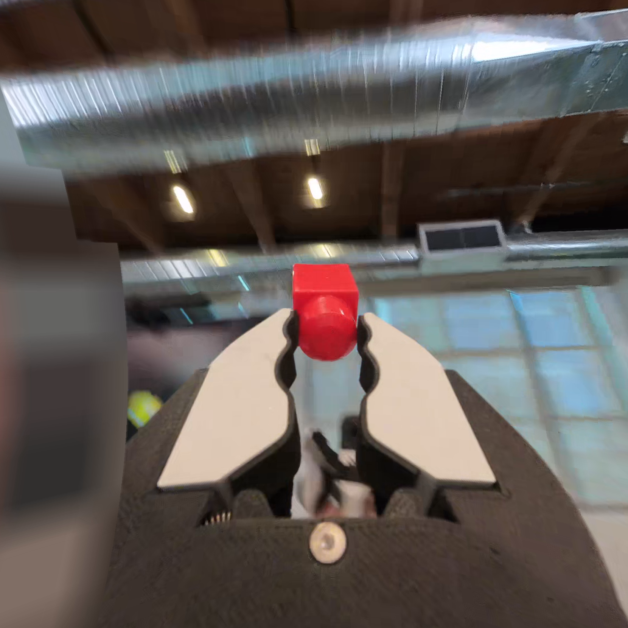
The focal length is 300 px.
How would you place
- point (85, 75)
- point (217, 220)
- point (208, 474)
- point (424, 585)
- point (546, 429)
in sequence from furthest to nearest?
1. point (217, 220)
2. point (546, 429)
3. point (85, 75)
4. point (208, 474)
5. point (424, 585)

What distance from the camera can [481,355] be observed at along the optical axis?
2966mm

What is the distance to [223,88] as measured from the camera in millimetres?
1617

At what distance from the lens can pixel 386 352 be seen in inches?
3.89

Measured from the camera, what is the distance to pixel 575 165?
8.532 ft

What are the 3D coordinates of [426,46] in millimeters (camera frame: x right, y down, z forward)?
(527, -1223, 1447)

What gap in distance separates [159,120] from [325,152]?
1331 millimetres

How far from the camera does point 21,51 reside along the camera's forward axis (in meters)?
2.169

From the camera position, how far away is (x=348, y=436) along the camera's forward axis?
386mm

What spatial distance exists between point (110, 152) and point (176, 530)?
2.416m

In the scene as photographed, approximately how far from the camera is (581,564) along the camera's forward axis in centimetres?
4.5

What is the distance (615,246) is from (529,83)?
184.7 cm

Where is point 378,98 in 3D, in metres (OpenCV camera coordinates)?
(0.336, -1.071, 1.581)

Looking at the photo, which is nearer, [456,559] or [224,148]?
[456,559]

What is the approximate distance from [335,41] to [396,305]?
236.5 centimetres

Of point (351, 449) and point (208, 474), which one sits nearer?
point (208, 474)

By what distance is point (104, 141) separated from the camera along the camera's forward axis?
188.1cm

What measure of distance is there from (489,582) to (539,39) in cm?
208.2

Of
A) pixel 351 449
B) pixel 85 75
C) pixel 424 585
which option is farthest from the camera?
pixel 85 75

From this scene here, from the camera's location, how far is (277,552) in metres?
0.047

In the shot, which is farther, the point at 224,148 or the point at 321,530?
the point at 224,148

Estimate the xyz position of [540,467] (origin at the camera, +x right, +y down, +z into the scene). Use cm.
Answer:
(4.9, 3.3, 6.1)

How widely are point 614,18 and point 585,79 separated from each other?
0.828 ft
